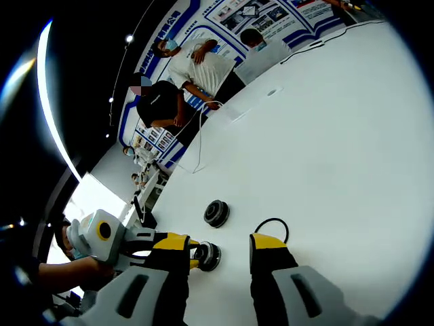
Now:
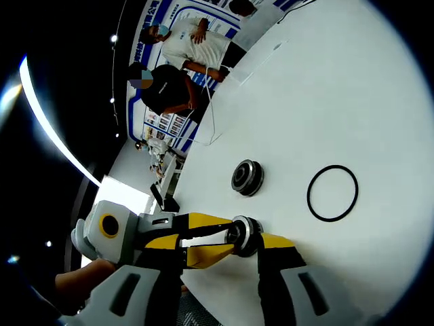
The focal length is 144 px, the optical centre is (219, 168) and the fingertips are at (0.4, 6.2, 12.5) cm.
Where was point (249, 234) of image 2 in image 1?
[209, 255]
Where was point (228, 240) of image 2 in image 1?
[194, 257]
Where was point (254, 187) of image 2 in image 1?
[220, 222]
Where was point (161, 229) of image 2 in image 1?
[144, 241]
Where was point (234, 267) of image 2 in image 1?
[196, 278]
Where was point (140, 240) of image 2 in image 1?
[125, 246]
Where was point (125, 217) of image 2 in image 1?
[116, 226]
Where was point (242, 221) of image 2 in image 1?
[206, 245]
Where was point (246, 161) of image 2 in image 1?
[217, 201]
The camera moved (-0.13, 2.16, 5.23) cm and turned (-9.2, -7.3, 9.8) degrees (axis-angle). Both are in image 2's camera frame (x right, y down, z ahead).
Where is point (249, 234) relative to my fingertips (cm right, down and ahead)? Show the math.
Match in image 1: (209, 255)
Lens distortion: large, but it mostly cancels out here
With the camera's turn undone = (209, 255) rotated by (9.2, 7.3, -9.8) degrees = (239, 225)
Shift in x = 239 − 249 = -10 px
Pixels from centre = 239 − 219 = 20 px
Depth = (focal length × move right − pixels from centre × move ahead) / shift = (144 × (-0.13) − 20 × 5.23) / (-10) = (-18.72 − 104.6) / (-10) = -123.32 / (-10) = 12.3 cm
Right of the camera ≈ 2.8 cm
Down from the camera ≈ 6.2 cm
From the fingertips = (right, down, depth) − fingertips = (2.8, 6.2, 12.3) − (0.4, 6.2, 12.5) = (2.4, 0.0, -0.2) cm
Between the fingers? maybe
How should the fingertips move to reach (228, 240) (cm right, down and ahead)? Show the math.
Match in image 1: (194, 257)
Lens distortion: too large to triangulate
Depth ≈ 13.3 cm
Right of the camera ≈ 0.8 cm
Down from the camera ≈ 7.3 cm
From the fingertips = (right, down, depth) − fingertips = (0.8, 7.3, 13.3) − (0.4, 6.2, 12.5) = (0.4, 1.1, 0.8) cm
Between the fingers? maybe
